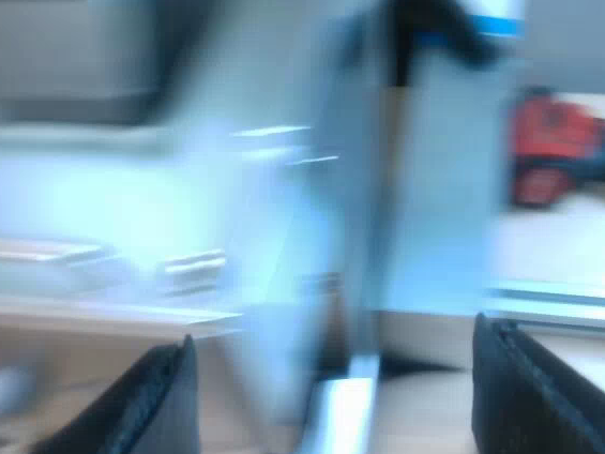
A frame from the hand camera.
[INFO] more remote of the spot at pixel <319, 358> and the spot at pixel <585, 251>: spot at pixel <585, 251>
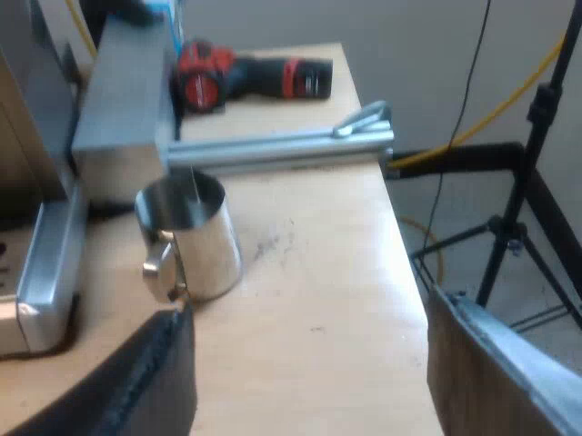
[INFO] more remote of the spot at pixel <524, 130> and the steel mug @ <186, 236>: spot at pixel <524, 130>
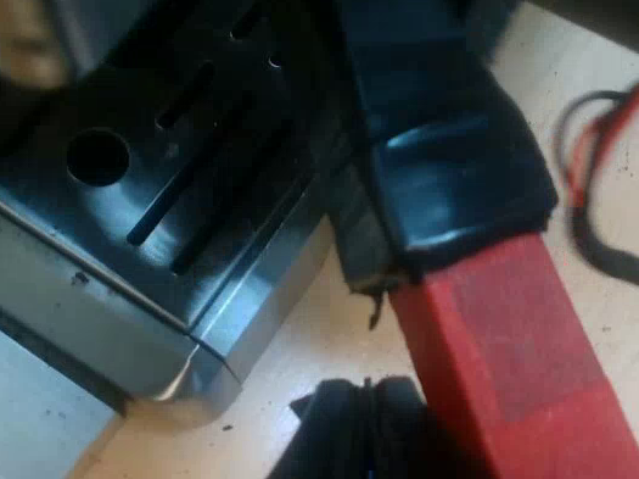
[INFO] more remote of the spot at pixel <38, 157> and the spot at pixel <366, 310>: spot at pixel <366, 310>
